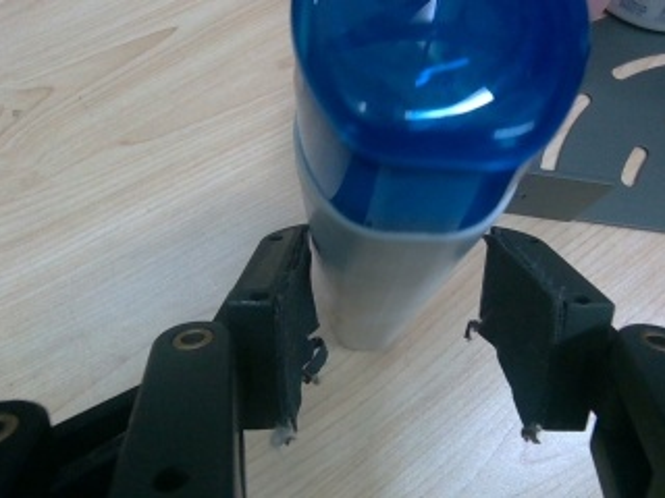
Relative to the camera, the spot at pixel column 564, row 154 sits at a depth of 22.3 cm.
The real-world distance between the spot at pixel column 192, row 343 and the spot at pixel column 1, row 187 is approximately 21.0 cm.
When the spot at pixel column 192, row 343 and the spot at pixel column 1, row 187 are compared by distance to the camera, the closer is the spot at pixel column 192, row 343.
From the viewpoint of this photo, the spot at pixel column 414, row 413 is 18.9 cm away.
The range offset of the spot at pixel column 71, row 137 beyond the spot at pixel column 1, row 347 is 3.1 cm.
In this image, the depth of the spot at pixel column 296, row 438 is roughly 18.8 cm.
